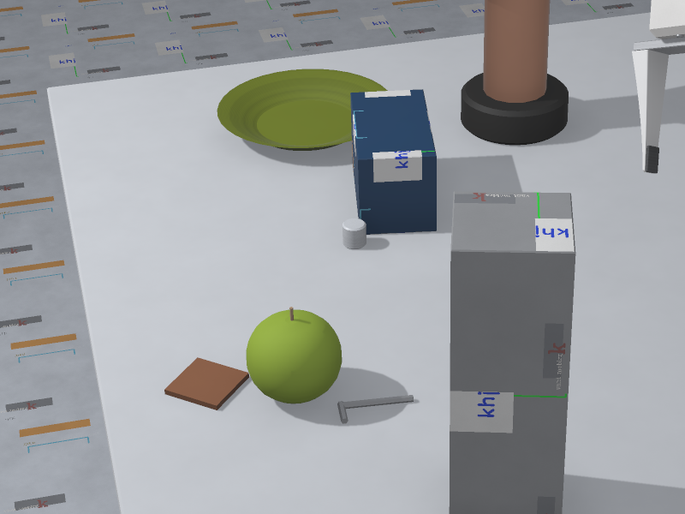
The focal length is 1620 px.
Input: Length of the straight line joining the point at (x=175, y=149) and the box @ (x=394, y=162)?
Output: 0.27 m
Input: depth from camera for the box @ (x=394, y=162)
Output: 1.33 m
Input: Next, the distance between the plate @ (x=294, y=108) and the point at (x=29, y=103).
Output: 2.11 m
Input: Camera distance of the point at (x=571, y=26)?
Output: 1.72 m
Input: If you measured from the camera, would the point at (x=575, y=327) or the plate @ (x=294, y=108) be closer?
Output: the point at (x=575, y=327)
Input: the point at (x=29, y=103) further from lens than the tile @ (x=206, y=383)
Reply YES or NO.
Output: YES
